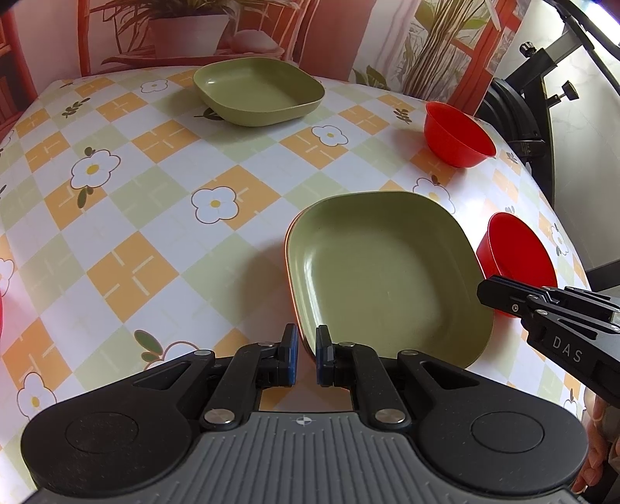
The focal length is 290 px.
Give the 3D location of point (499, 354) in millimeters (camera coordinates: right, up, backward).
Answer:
(189, -90, -223)

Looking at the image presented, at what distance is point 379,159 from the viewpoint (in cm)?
31.2

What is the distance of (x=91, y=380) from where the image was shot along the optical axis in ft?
0.47

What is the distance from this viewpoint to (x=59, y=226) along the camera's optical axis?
18.5cm

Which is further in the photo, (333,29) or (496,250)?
(333,29)

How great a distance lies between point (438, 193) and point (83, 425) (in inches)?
14.06

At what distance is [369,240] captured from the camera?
0.708 ft

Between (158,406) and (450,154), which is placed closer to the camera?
(158,406)

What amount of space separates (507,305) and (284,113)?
0.27 metres

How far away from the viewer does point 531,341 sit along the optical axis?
0.373ft

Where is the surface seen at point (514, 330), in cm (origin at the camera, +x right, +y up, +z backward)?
(22.2, -7.3, -24.0)

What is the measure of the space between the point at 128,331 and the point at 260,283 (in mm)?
102

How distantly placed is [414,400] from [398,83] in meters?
0.68

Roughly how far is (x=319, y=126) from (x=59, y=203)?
0.967 feet

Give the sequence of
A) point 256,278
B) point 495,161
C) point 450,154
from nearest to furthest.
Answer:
1. point 256,278
2. point 450,154
3. point 495,161

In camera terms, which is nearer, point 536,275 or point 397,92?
point 536,275

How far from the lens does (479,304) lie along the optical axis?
18.4cm

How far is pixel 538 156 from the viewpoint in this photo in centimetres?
55.2

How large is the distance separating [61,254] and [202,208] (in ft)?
0.43

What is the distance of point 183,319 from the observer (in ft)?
0.60

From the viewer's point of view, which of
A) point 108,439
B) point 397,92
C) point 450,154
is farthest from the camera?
point 397,92

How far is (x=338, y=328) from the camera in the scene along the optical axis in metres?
0.18

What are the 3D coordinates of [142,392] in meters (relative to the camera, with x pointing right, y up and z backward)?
(-0.043, -0.035, -0.062)
